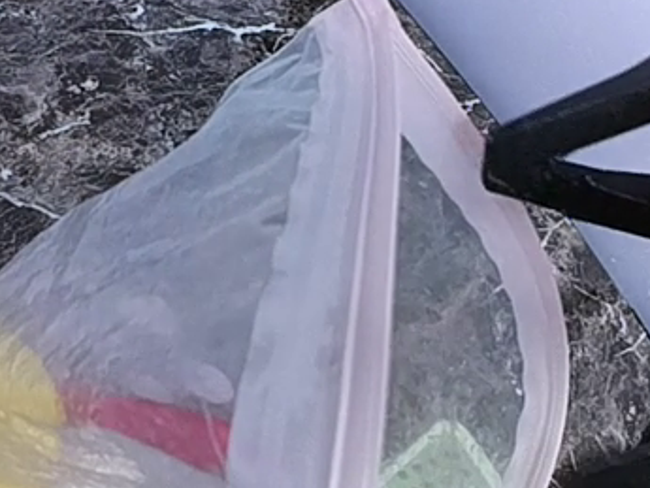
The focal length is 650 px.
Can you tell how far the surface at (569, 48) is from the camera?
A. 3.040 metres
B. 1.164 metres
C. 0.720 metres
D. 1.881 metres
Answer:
C. 0.720 metres
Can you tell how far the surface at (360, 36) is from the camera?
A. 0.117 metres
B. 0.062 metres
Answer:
A. 0.117 metres
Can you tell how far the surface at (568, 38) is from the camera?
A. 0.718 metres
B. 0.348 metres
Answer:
A. 0.718 metres
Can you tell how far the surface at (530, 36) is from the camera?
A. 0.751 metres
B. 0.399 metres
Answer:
A. 0.751 metres
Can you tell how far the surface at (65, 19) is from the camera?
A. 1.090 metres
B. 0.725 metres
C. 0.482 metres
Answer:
C. 0.482 metres
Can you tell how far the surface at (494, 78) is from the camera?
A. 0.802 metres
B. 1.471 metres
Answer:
A. 0.802 metres
